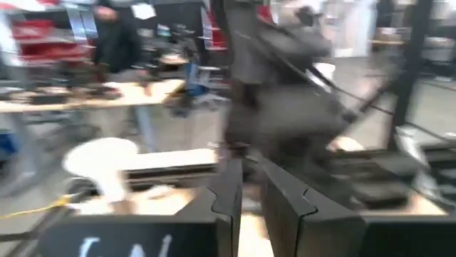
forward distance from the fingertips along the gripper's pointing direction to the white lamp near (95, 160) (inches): 8.6
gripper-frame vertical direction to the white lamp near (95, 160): down
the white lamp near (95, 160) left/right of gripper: left
